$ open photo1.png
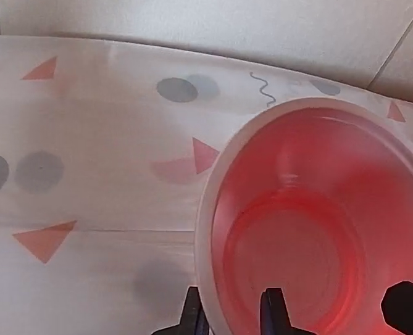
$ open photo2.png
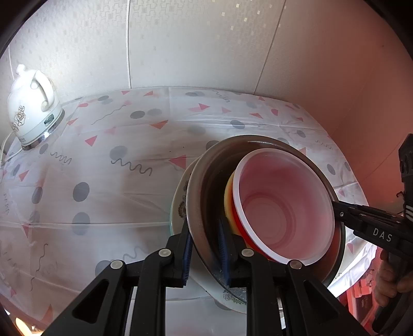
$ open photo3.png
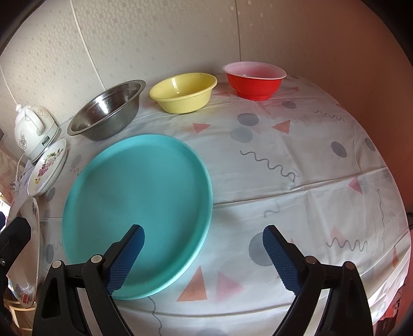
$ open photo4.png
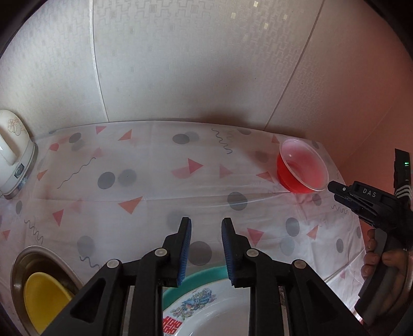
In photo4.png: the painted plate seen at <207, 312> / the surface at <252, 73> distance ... 385 millimeters
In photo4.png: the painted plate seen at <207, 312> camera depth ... 121 millimeters
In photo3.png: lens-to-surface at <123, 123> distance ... 237 millimeters
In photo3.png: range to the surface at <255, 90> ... 219 millimeters
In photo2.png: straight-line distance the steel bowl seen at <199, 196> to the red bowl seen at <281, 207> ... 109 millimeters
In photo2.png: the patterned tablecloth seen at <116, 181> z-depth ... 193 millimeters
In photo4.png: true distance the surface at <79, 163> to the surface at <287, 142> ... 380 millimeters
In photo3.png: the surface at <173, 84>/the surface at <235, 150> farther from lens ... The surface at <173, 84>
